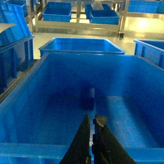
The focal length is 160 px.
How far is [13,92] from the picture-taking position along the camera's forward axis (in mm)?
244

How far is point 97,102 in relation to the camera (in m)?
0.548

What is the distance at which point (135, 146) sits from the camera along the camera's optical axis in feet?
1.217

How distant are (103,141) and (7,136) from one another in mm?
165

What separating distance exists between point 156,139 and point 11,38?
62.8 cm

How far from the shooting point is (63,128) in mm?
419

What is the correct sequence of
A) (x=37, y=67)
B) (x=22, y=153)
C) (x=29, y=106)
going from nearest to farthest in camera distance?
1. (x=22, y=153)
2. (x=29, y=106)
3. (x=37, y=67)

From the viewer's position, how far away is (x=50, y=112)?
0.478m

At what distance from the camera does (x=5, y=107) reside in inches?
7.88

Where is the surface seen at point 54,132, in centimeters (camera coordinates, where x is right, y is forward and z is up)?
(-7.1, 40.3, -13.3)

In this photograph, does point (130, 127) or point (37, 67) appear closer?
point (37, 67)

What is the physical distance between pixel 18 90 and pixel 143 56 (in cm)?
76.8

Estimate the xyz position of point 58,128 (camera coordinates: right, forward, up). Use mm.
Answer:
(-64, 419, -126)

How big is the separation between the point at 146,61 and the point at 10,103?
40.1cm

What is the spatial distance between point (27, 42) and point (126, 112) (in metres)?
0.630

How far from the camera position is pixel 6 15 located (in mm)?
662

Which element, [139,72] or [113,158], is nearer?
[113,158]

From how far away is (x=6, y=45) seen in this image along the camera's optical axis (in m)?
0.580

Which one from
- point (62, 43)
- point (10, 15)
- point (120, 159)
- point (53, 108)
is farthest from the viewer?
point (62, 43)

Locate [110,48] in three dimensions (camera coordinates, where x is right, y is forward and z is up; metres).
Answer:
(0.145, 0.800, 0.173)

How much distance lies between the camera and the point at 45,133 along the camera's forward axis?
0.398 meters

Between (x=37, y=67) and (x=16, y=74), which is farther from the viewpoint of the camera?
(x=16, y=74)

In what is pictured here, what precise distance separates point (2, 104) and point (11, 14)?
64.4cm
